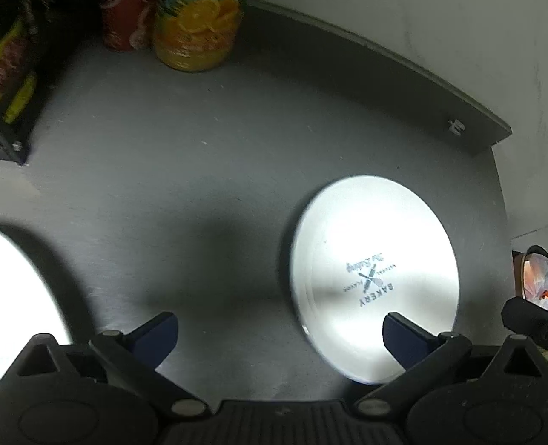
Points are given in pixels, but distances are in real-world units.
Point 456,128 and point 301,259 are 0.324 m apart.
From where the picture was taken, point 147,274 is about 0.206 m away.
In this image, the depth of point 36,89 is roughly 0.208 m.
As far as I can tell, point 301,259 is 0.219 m from the camera.
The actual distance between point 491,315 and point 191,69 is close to 0.425 m.
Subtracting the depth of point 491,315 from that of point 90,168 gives -0.087 m.
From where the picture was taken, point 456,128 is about 0.375 m away.
